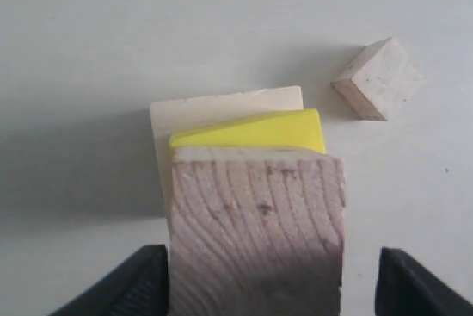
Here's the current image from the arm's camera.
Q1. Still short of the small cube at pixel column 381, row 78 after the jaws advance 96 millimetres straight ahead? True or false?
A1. True

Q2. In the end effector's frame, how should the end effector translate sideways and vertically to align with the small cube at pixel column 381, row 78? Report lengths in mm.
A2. 69 to the right / 27 up

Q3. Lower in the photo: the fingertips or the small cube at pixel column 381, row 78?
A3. The fingertips

